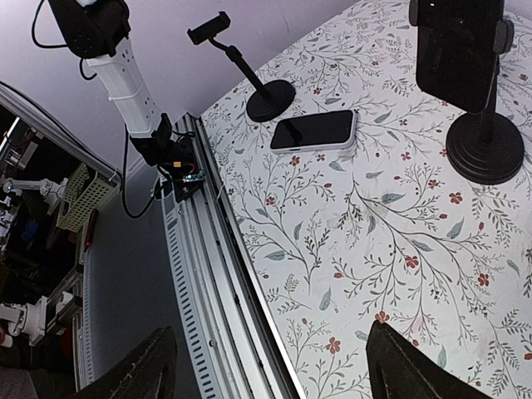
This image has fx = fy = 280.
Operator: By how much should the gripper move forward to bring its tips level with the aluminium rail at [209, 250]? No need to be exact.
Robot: approximately 13 inches
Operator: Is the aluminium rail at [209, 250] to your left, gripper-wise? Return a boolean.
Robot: true
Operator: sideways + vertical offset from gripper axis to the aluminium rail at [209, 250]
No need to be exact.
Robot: 4 inches to the left; 8 inches down
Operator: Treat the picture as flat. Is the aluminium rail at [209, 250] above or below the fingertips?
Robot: above
